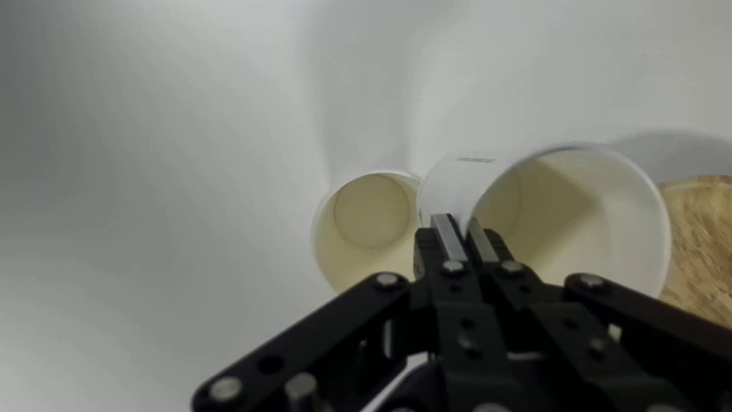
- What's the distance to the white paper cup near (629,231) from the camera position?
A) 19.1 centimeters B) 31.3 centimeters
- A)
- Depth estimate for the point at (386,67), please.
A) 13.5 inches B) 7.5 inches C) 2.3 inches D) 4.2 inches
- A)
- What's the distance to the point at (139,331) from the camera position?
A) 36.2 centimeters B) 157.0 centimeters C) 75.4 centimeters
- A)
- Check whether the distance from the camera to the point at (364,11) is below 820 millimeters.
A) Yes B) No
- A)
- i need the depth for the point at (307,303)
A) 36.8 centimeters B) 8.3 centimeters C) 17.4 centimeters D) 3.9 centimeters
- A)
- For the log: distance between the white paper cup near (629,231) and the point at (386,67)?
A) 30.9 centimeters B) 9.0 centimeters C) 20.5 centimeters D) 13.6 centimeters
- C)
